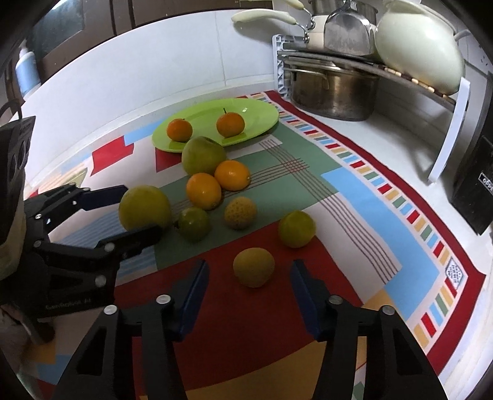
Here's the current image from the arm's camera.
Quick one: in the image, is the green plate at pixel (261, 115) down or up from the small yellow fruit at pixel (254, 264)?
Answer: Up.
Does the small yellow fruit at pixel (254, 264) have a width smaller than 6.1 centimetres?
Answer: Yes.
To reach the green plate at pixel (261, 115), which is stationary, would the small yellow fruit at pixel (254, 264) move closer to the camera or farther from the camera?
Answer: Farther.
